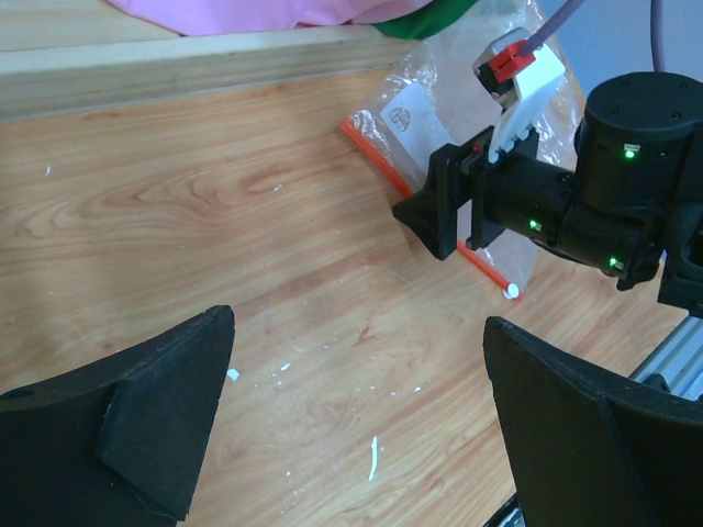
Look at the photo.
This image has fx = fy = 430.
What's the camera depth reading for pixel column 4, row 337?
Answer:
Approximately 26.2 cm.
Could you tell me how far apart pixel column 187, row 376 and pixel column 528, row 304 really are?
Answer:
Approximately 43.6 cm.
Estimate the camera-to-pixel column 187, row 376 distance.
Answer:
Approximately 11.1 cm.
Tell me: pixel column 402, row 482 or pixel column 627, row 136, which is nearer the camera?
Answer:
Pixel column 627, row 136.
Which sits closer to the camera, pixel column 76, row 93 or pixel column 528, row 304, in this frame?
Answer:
Pixel column 76, row 93.
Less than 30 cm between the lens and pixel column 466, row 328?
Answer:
No.
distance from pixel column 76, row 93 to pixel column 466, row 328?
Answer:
Approximately 37.9 cm.
